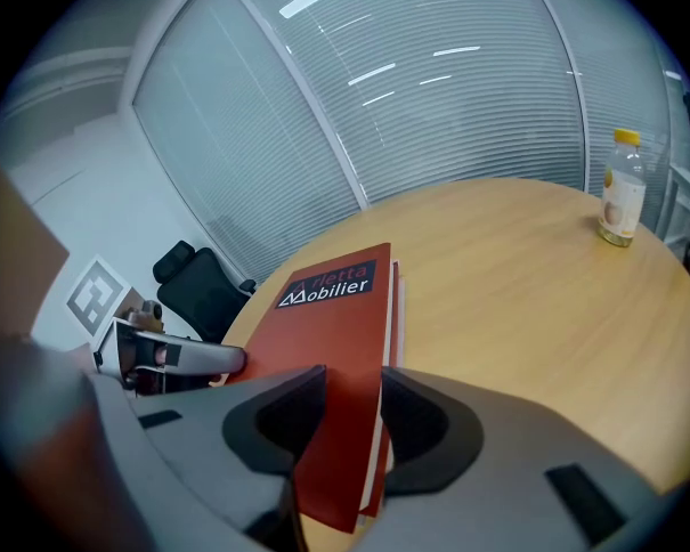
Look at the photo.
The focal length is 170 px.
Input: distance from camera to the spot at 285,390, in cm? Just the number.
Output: 6.8
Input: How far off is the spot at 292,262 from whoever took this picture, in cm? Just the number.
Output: 57.6
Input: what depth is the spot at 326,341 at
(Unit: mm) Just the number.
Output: 129
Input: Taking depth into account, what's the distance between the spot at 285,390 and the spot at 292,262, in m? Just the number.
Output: 0.539
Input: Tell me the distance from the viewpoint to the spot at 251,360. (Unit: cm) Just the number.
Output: 15.3
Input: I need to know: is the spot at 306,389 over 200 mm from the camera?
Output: No.
